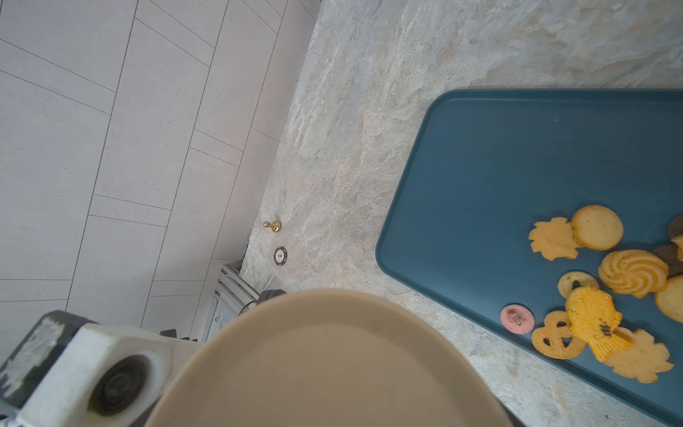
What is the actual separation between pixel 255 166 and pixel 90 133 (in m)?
0.321

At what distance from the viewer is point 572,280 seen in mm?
277

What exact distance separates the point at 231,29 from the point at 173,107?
7.94 inches

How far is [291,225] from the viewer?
0.551 metres

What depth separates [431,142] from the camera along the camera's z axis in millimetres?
398

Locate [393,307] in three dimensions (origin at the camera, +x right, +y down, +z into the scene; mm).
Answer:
(15, 27, 75)

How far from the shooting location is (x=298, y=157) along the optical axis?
57.4 centimetres

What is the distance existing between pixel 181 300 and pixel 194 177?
0.297 m

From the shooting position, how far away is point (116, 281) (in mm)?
491

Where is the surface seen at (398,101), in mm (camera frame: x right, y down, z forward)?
(96, -177, 446)

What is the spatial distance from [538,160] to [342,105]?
342mm

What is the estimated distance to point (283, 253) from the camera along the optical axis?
0.550 meters

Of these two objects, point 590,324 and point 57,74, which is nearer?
point 590,324

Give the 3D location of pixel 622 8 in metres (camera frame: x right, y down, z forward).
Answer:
(0.302, -0.205, 0.308)

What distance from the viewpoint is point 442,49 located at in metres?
0.417

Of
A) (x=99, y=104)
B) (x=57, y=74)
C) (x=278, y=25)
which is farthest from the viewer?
(x=278, y=25)

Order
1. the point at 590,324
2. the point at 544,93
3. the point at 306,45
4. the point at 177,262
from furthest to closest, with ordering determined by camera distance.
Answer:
the point at 306,45 > the point at 177,262 > the point at 544,93 > the point at 590,324

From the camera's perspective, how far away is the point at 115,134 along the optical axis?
0.441 meters

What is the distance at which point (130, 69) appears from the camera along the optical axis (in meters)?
0.438

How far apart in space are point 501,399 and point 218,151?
0.659 metres

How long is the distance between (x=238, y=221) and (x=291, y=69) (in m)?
0.400

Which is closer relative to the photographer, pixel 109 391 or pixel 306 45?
pixel 109 391

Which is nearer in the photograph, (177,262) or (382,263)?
(382,263)
